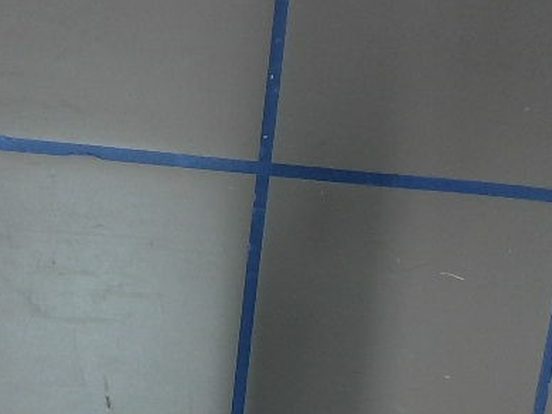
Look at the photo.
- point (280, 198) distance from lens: 49.8 cm
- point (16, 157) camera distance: 47.7 cm
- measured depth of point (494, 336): 52.3 cm
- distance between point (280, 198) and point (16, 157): 20.0 cm
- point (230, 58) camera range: 48.5 cm
